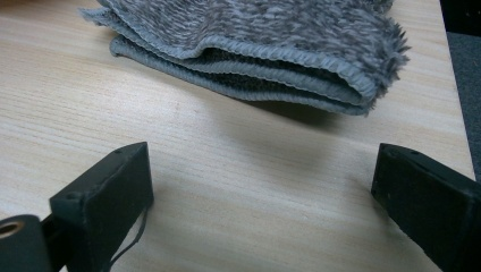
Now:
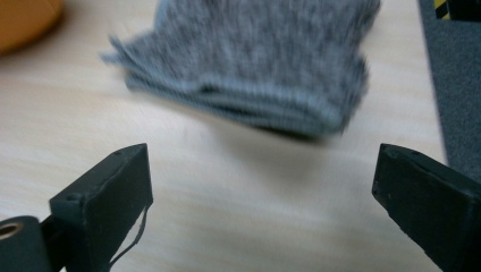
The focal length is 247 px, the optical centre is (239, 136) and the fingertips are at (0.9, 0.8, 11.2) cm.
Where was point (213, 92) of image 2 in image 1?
[215, 58]
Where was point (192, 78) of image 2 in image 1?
[189, 42]
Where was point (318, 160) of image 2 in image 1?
[330, 146]
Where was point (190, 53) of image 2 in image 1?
[187, 14]
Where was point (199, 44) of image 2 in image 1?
[198, 5]
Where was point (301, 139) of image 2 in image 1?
[310, 124]
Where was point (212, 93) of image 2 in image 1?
[213, 60]
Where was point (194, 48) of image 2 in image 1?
[192, 8]
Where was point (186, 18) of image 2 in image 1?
out of view
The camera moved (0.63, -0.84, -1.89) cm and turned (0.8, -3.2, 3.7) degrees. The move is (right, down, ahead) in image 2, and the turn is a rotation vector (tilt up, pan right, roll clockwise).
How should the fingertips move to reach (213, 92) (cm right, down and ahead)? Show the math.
Match in image 1: (215, 58)
Lens distortion: small
Without the rotation = (215, 58) rotated by (-0.8, 3.2, -3.7) degrees = (224, 63)
Shift in y = 63 - 92 = -29 px
Pixels from centre = 63 - 136 = -73 px
Depth = (focal length × move down - pixels from centre × move ahead) / shift = (247 × (-0.84) - (-73) × (-1.89)) / (-29) = (-207.48 - 137.97) / (-29) = -345.45 / (-29) = 11.9 cm
Right of the camera = (x - centre x) × depth / focal length = (213 - 239) × 11.9 / 247 = -1.3 cm
Down from the camera = (y - centre y) × depth / focal length = (92 - 136) × 11.9 / 247 = -2.1 cm
Offset = (right, down, depth) - fingertips = (-1.3, -2.1, 11.9) - (0.9, 0.8, 11.2) = (-2.2, -2.9, 0.7) cm
Between the fingers? no
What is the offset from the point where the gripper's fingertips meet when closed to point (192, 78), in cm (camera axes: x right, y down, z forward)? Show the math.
Match in image 1: (189, 42)
Lens distortion: small
Without the rotation = (189, 42) rotated by (-0.8, 3.2, -3.7) degrees = (198, 50)
Shift in y = 50 - 78 = -28 px
Pixels from centre = 50 - 136 = -86 px
Depth = (focal length × move down - pixels from centre × move ahead) / shift = (247 × (-0.84) - (-86) × (-1.89)) / (-28) = (-207.48 - 162.54) / (-28) = -370.02 / (-28) = 13.2 cm
Right of the camera = (x - centre x) × depth / focal length = (192 - 239) × 13.2 / 247 = -2.5 cm
Down from the camera = (y - centre y) × depth / focal length = (78 - 136) × 13.2 / 247 = -3.1 cm
Offset = (right, down, depth) - fingertips = (-2.5, -3.1, 13.2) - (0.9, 0.8, 11.2) = (-3.4, -3.9, 2.0) cm
Between the fingers? no
